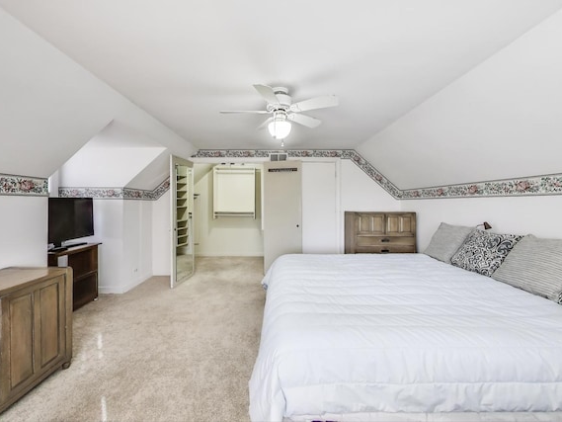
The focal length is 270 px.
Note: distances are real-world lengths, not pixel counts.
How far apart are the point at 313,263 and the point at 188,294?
6.76 feet

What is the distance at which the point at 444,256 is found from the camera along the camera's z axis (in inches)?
114

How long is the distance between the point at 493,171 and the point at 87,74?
378 cm

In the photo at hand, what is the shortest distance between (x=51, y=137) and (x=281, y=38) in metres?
2.00

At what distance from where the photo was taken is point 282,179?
4731 mm

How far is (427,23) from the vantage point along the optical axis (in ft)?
4.97

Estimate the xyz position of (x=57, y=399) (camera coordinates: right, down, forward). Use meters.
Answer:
(-1.47, 1.24, 1.69)

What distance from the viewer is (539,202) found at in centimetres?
241

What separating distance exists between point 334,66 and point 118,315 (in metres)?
3.36

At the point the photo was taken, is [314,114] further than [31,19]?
Yes

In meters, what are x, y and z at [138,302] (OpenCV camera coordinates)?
(-1.84, 1.19, 3.37)

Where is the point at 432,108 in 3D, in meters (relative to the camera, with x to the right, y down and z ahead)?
(1.47, -1.00, 2.64)

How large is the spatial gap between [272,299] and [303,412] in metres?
0.72

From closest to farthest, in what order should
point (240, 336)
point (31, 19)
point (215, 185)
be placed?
point (31, 19) → point (240, 336) → point (215, 185)

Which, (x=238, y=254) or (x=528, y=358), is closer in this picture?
(x=528, y=358)

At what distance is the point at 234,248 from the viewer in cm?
641

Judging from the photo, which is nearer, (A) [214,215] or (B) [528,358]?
(B) [528,358]

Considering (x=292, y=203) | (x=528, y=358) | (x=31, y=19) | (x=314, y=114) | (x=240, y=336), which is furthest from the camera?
(x=292, y=203)

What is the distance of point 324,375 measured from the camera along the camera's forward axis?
1.18 metres

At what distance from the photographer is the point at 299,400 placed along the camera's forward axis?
1161 millimetres

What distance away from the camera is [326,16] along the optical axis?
146 cm

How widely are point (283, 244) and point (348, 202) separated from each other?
142cm

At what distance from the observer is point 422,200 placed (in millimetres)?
4244
